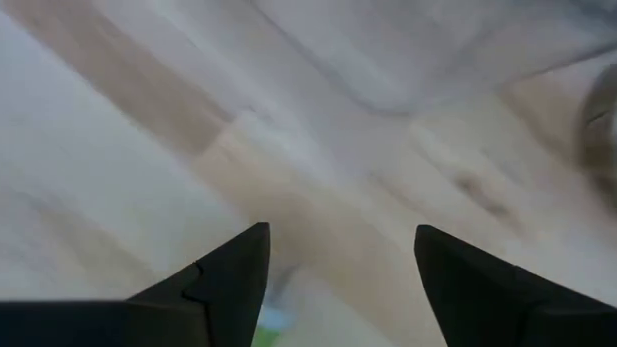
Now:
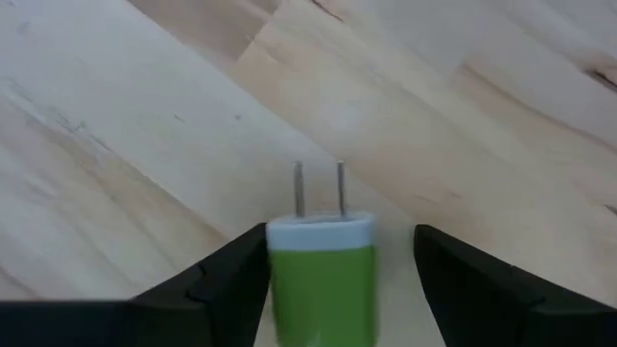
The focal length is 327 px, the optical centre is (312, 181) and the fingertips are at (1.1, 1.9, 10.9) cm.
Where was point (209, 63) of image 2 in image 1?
[177, 156]
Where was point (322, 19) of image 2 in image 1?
[267, 132]
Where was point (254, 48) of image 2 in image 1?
[213, 150]
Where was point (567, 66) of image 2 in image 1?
[442, 180]
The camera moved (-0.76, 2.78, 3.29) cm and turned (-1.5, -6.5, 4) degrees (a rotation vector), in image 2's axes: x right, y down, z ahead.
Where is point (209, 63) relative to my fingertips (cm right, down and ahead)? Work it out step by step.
In image 1: (177, 156)
Lens distortion: small
Without the rotation = (177, 156) rotated by (1.5, 6.5, -4) degrees = (217, 156)
Parallax in y = 156 − 63 = 93 px
Pixels from centre = 156 − 181 = -25 px
Depth = (focal length × move down − pixels from centre × move ahead) ÷ parallax = (327 × 2.78 − (-25) × 3.29) ÷ 93 = (909.06 − (-82.25)) ÷ 93 = 991.31 ÷ 93 = 10.7 cm
Right of the camera = (x − centre x) × depth ÷ focal length = (209 − 312) × 10.7 ÷ 327 = -3.4 cm
Down from the camera = (y − centre y) × depth ÷ focal length = (63 − 181) × 10.7 ÷ 327 = -3.9 cm
From the fingertips = (right, down, depth) − fingertips = (-3.4, -3.9, 10.7) − (1.1, 1.9, 10.9) = (-4.5, -5.8, -0.2) cm
Between the fingers? no
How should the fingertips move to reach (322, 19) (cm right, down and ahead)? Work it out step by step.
In image 1: (267, 132)
Lens distortion: small
Without the rotation = (267, 132) rotated by (1.5, 6.5, -4) degrees = (301, 126)
Parallax in y = 126 − 19 = 107 px
Pixels from centre = 126 − 181 = -55 px
Depth = (focal length × move down − pixels from centre × move ahead) ÷ parallax = (327 × 2.78 − (-55) × 3.29) ÷ 107 = (909.06 − (-180.95)) ÷ 107 = 1090.01 ÷ 107 = 10.2 cm
Right of the camera = (x − centre x) × depth ÷ focal length = (322 − 312) × 10.2 ÷ 327 = 0.3 cm
Down from the camera = (y − centre y) × depth ÷ focal length = (19 − 181) × 10.2 ÷ 327 = -5.1 cm
From the fingertips = (right, down, depth) − fingertips = (0.3, -5.1, 10.2) − (1.1, 1.9, 10.9) = (-0.8, -7.0, -0.7) cm
Between the fingers? no
